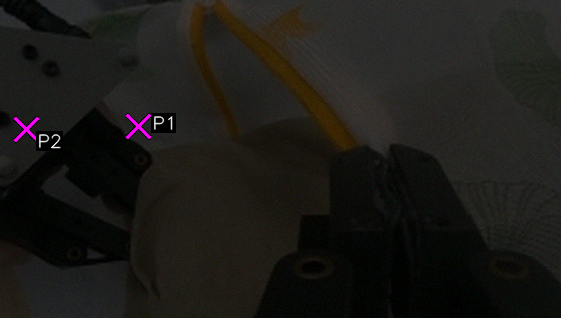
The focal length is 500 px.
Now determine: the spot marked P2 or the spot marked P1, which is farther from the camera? the spot marked P1
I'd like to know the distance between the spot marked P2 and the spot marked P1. 14.0 centimeters
